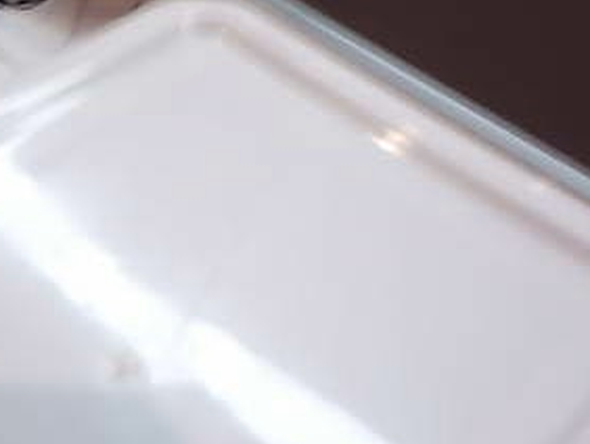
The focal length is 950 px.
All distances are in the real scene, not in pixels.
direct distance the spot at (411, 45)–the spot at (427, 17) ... 1 inch
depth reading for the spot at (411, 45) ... 22 inches
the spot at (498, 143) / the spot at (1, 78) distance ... 12 inches
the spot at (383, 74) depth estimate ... 23 inches
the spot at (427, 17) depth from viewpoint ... 22 inches
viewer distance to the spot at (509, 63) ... 21 inches
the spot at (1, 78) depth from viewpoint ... 23 inches
